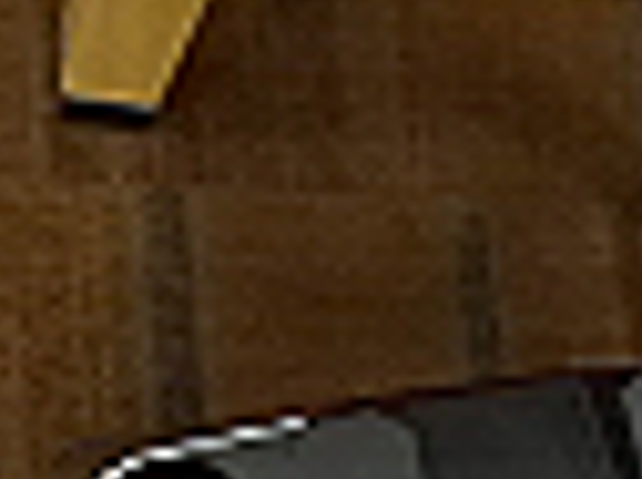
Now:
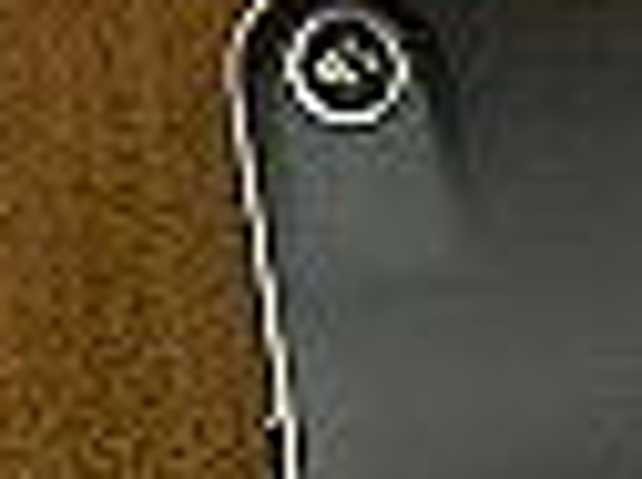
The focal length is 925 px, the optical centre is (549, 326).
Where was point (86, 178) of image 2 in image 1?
out of view
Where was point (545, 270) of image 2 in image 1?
out of view
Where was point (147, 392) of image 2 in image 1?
out of view
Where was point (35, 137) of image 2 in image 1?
out of view
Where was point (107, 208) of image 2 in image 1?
out of view
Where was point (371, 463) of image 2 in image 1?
out of view
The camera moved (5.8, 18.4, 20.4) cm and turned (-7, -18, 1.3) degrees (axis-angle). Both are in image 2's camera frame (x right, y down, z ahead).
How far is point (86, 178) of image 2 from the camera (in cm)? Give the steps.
In image 1: out of view, so can't triangulate
Depth: about 68.0 cm
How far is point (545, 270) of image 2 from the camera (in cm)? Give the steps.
In image 1: out of view, so can't triangulate
Depth: about 44.2 cm
